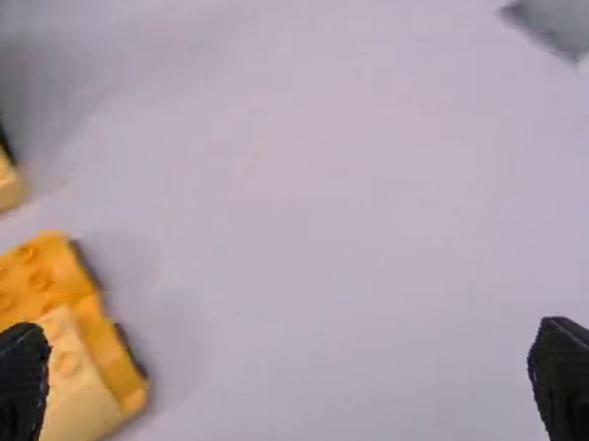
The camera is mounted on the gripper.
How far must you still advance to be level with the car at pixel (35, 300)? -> Close to 9.8cm.
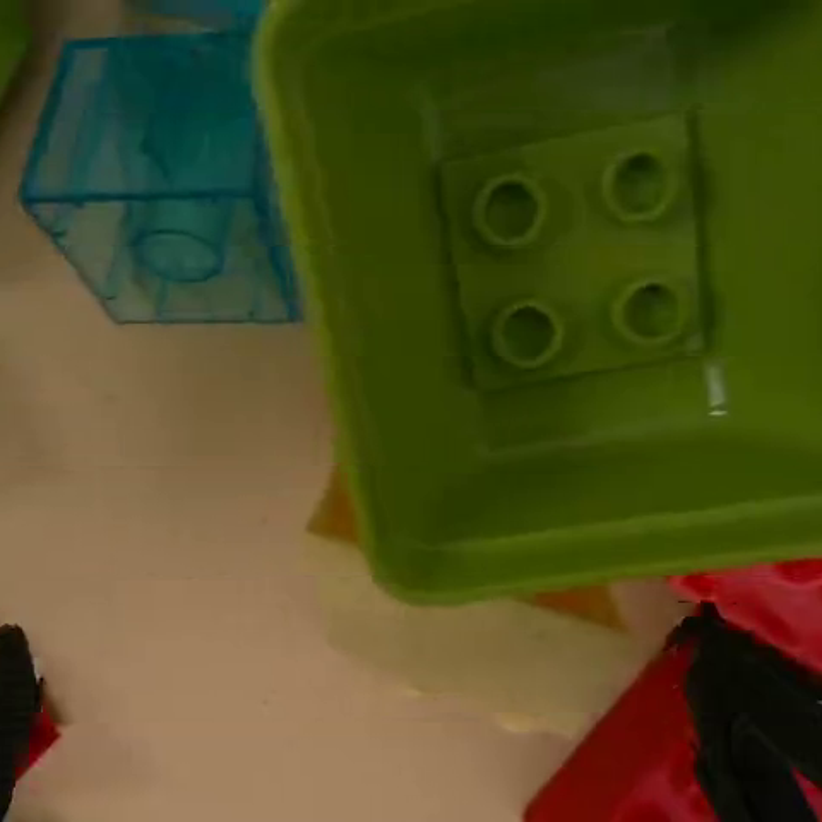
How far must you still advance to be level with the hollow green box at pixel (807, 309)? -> Close to 0.7cm.
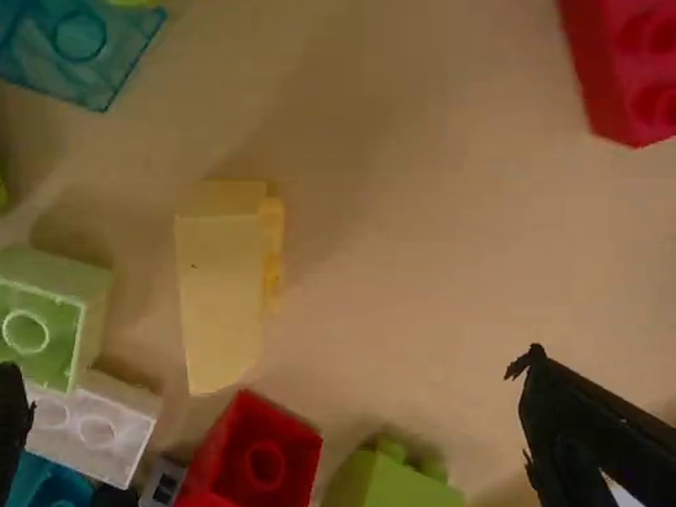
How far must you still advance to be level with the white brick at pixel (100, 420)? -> Close to 4.1cm.
